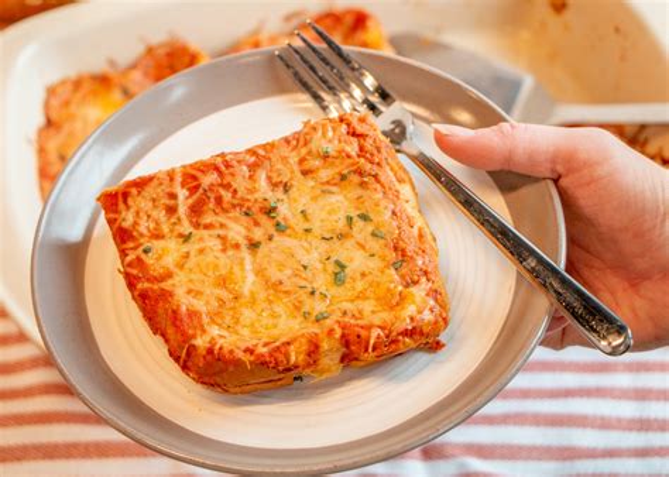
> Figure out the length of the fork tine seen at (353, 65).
0.050m
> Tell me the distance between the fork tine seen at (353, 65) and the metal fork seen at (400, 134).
0.040m
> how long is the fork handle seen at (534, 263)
0.108m
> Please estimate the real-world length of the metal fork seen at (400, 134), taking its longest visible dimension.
0.181m
